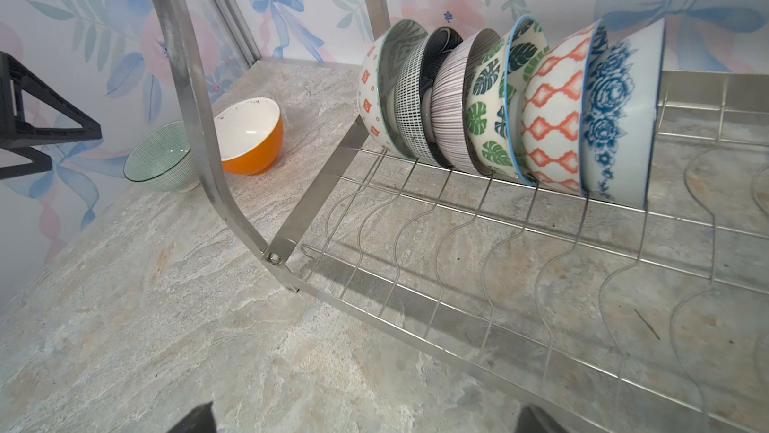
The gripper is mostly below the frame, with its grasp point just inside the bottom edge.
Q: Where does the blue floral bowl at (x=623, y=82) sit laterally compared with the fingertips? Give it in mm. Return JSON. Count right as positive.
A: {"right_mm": 160}
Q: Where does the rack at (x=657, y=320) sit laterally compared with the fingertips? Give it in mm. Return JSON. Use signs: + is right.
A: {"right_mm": 218}
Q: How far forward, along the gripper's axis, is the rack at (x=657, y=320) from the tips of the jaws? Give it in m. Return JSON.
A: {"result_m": 0.121}
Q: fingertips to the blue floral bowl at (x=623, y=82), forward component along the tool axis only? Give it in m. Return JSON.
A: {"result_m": 0.151}
